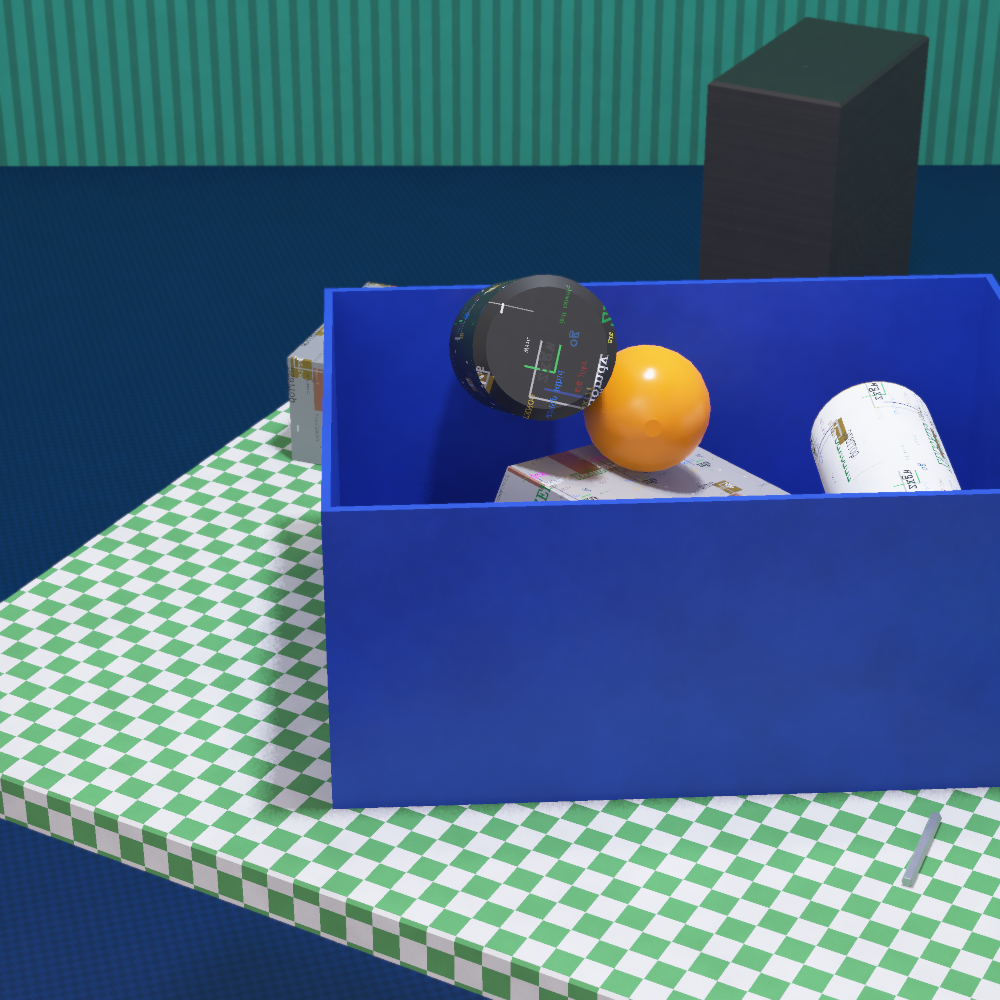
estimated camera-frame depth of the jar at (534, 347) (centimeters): 117
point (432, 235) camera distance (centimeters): 388
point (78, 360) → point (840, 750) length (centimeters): 243
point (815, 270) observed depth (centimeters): 276
